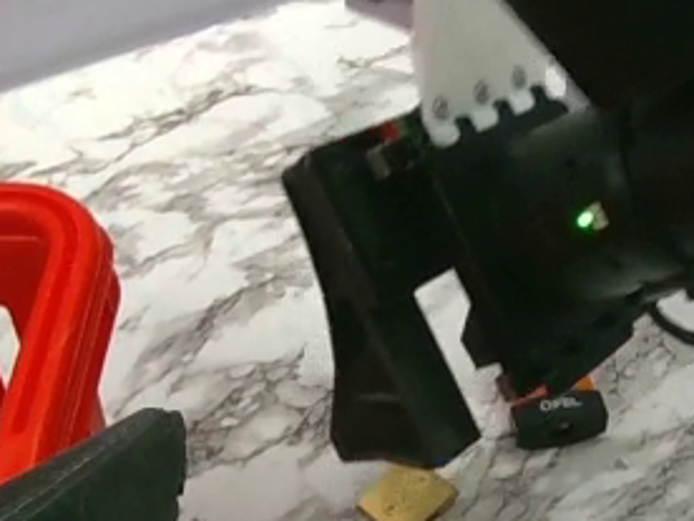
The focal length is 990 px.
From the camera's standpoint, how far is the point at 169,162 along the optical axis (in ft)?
2.065

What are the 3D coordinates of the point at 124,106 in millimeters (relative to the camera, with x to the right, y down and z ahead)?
(-140, -98, 667)

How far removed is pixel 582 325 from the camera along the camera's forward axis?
29.8cm

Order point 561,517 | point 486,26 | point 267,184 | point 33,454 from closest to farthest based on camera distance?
point 33,454 < point 486,26 < point 561,517 < point 267,184

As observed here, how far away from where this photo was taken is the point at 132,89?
2.227ft

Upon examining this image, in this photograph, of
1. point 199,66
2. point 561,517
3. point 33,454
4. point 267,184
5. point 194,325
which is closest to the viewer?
point 33,454

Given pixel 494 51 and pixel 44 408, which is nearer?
pixel 44 408

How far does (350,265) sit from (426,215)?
0.029 metres

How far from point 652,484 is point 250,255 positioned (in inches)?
10.10

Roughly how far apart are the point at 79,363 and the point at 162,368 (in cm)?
29.1

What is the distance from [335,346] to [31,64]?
1.456 ft

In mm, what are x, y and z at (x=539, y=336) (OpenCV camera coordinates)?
(57, 22, 288)

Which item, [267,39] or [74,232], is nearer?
[74,232]

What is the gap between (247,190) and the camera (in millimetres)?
608

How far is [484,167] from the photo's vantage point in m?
0.290

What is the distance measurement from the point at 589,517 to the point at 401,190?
0.229 m

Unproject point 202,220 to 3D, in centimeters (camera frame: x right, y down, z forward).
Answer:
(-8.2, -2.3, 59.4)

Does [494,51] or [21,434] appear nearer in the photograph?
[21,434]

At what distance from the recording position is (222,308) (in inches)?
21.61

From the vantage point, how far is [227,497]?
472 millimetres

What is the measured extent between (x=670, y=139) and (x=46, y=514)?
0.590 ft

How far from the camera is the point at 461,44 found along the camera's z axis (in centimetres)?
29.4

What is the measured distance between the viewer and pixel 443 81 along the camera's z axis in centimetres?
29.3
